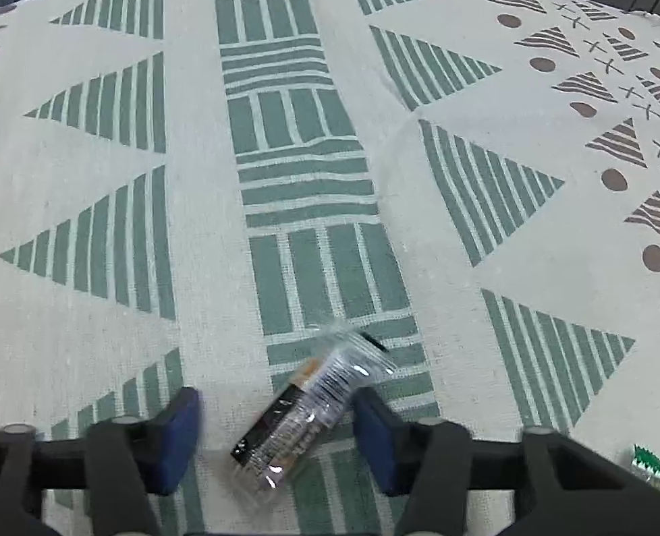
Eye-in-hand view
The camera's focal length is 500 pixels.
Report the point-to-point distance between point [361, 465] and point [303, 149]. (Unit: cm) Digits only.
13.1
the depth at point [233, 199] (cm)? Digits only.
19.6
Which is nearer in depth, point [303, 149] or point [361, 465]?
point [361, 465]
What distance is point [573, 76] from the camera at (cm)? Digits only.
27.0
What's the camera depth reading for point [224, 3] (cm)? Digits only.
25.9
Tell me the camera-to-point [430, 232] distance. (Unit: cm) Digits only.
20.0
